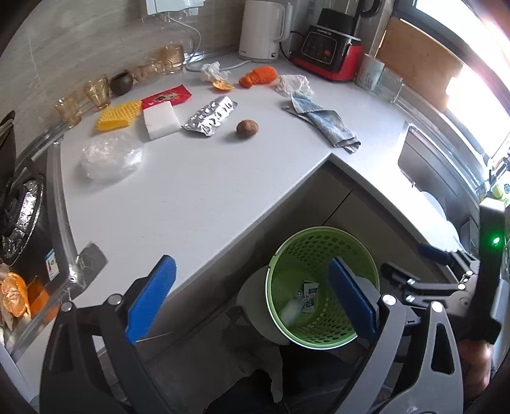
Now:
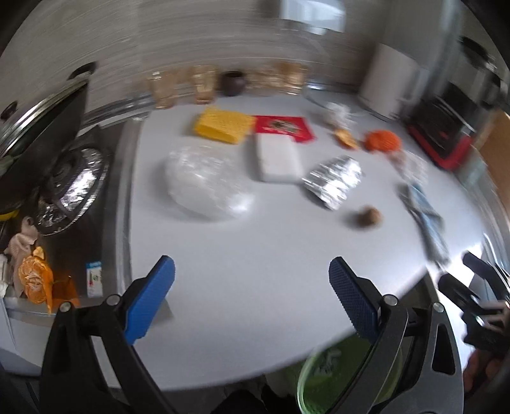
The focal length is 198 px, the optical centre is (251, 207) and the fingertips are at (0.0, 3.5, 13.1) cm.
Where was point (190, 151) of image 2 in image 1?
[95, 142]
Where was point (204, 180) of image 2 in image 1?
[107, 154]
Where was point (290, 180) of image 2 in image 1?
[173, 130]
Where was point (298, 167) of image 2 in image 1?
[177, 119]
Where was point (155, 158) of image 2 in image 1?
[74, 161]
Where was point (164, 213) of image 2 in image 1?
[87, 192]
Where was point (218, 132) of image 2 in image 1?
[114, 122]
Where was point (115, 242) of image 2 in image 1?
[60, 230]
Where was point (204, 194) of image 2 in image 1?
[109, 163]
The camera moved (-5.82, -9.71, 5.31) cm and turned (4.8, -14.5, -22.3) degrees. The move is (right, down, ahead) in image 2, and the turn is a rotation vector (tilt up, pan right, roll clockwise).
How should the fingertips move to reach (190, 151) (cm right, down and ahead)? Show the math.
Same point in image 1: (95, 142)
Lens distortion: too large to triangulate
Estimated depth ≈ 28.2 cm
Right of the camera ≈ -9.4 cm
Down from the camera ≈ -8.6 cm
Offset = (right, down, depth) − fingertips = (-9.4, -8.6, 28.2) − (0.0, 3.5, 13.1) = (-9.4, -12.1, 15.1) cm
Between the fingers? no
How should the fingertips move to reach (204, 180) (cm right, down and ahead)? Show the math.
Same point in image 1: (107, 154)
Lens distortion: too large to triangulate
Estimated depth ≈ 24.8 cm
Right of the camera ≈ -6.1 cm
Down from the camera ≈ -3.5 cm
Offset = (right, down, depth) − fingertips = (-6.1, -3.5, 24.8) − (0.0, 3.5, 13.1) = (-6.1, -7.0, 11.7) cm
Between the fingers? no
